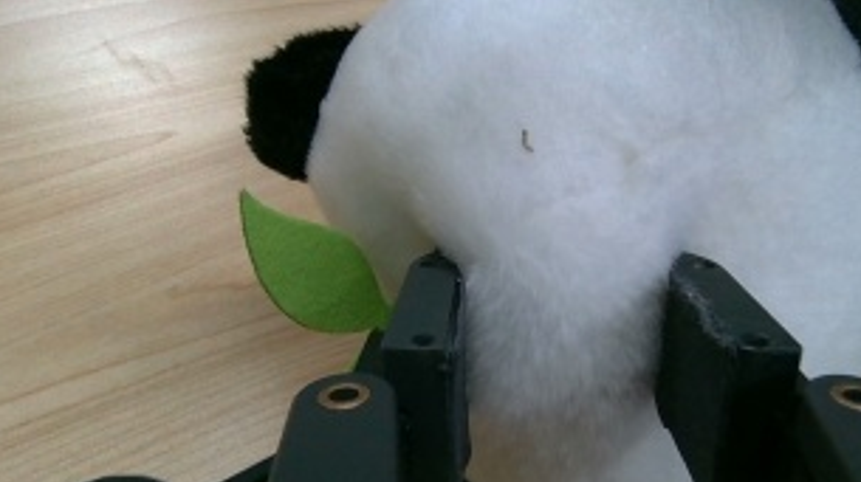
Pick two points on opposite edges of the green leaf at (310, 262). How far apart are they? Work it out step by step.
Real span ≈ 1.9 cm
Edges: (286, 312), (327, 228)
Apparent span = √((327 - 286)² + (312 - 228)²) = 93 px
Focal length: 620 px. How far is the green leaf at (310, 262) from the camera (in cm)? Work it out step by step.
Depth = focal length · real span / apparent span = 620 · 1.9 / 93 = 12.7 cm
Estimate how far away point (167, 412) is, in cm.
14.6
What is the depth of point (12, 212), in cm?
16.5
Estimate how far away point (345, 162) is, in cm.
10.5
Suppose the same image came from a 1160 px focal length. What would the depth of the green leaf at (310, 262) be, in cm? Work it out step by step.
Depth = focal length · real span / apparent span = 1160 · 1.9 / 93 = 23.7 cm
